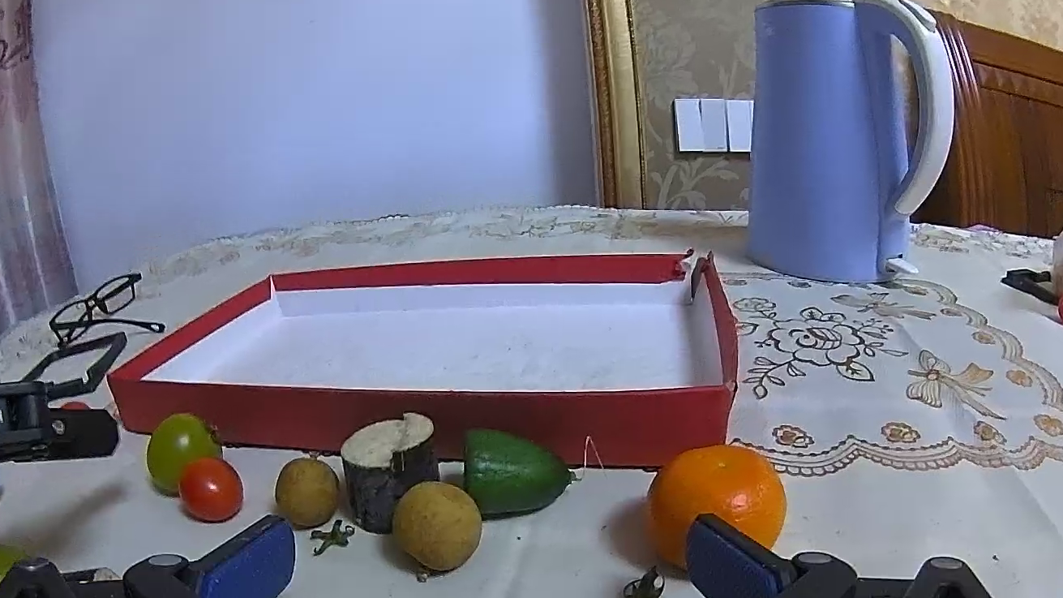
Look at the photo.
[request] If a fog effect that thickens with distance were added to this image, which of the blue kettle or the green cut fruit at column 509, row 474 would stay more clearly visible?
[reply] The green cut fruit.
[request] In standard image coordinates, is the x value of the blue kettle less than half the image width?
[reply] No.
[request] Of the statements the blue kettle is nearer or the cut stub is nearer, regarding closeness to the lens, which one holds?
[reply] The cut stub is nearer.
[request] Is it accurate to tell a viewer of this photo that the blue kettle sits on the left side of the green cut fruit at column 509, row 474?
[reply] No.
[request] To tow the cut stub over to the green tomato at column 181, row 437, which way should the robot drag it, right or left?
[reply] Left.
